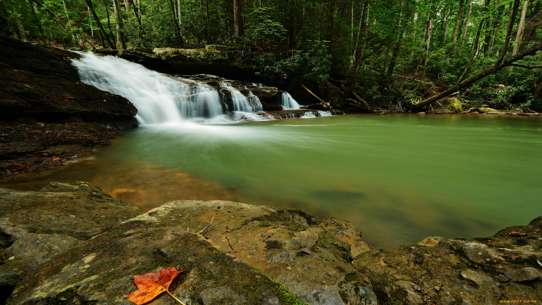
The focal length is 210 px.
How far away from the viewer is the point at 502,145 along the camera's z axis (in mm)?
5836

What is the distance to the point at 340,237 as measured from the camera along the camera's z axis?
2086 mm

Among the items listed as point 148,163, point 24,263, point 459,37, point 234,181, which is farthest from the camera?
point 459,37

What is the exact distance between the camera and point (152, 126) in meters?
8.33

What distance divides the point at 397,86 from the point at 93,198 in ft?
61.3

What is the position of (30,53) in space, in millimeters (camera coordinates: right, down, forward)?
(-7884, -3247, 6980)

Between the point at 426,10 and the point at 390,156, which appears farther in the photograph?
the point at 426,10

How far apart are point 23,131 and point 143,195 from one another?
4.35m

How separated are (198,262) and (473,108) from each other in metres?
19.3

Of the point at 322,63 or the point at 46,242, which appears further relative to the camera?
the point at 322,63

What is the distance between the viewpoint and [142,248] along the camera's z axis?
1140 millimetres

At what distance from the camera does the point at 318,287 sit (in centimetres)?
104

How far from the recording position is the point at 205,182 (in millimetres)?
3521

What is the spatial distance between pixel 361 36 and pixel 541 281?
17994 mm

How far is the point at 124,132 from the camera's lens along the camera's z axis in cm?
705

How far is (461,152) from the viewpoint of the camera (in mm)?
5180

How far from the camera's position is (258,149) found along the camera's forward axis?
565 cm

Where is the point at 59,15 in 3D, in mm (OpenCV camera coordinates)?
(-7520, -4861, 7582)

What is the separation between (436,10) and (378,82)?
7.98 m

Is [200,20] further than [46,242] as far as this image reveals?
Yes

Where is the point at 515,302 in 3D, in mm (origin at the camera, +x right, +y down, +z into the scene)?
(1243, 762, 1084)

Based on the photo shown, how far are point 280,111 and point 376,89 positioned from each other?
801 cm

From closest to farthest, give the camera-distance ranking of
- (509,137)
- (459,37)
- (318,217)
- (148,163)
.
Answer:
(318,217)
(148,163)
(509,137)
(459,37)
